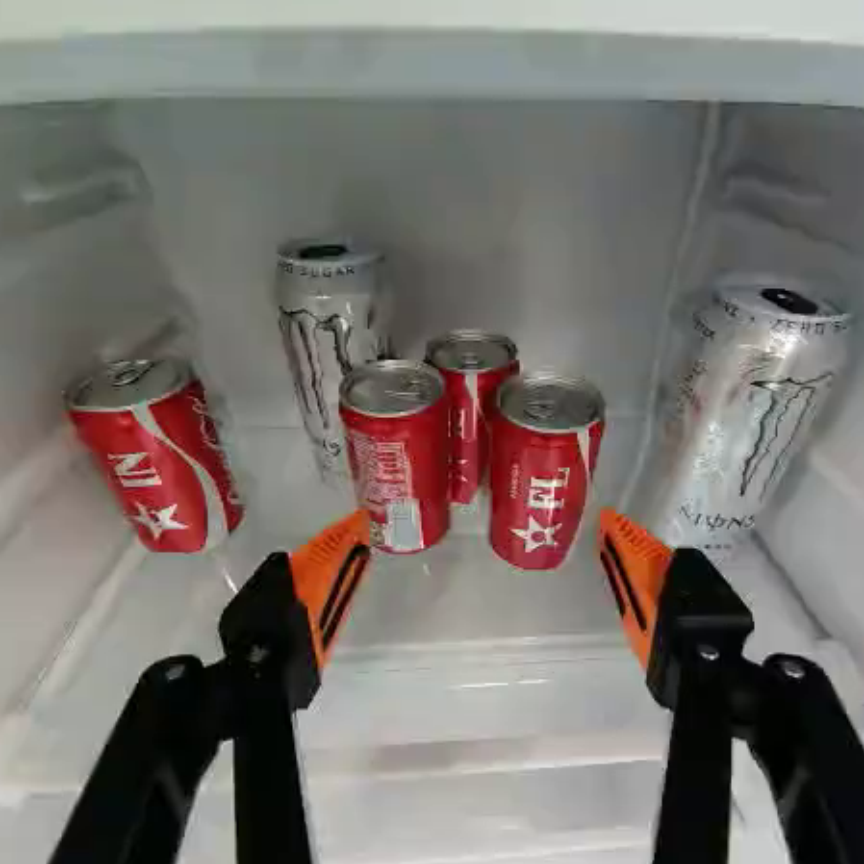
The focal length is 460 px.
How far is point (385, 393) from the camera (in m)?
0.23
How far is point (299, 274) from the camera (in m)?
0.23
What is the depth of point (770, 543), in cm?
27.8
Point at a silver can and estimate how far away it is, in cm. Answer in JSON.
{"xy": [755, 422], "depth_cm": 20.5}
